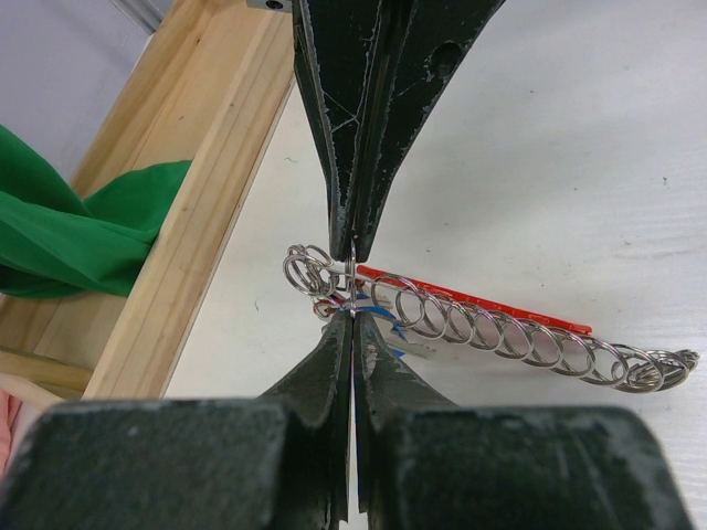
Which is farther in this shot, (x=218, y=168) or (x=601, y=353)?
(x=218, y=168)

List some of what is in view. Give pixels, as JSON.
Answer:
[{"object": "keyring", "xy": [497, 330]}]

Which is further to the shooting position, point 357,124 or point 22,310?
point 22,310

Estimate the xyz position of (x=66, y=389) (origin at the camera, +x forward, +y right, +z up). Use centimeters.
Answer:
(34.6, -23.8, -10.1)

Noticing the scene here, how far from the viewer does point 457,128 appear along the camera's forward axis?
30.0 cm

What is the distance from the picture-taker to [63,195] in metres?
0.29

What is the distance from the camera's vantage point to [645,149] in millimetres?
231

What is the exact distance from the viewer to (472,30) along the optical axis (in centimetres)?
9.9

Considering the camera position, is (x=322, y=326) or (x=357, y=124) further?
(x=322, y=326)

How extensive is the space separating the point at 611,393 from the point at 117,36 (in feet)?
2.74

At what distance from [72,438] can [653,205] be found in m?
0.25

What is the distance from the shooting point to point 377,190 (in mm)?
133

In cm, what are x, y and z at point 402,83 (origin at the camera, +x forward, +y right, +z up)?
(10.9, 1.1, 4.6)

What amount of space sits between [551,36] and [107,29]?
0.69m

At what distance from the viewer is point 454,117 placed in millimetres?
306

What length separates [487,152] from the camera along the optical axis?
0.28 meters

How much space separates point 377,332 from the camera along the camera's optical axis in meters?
0.12

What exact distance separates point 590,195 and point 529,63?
0.387ft
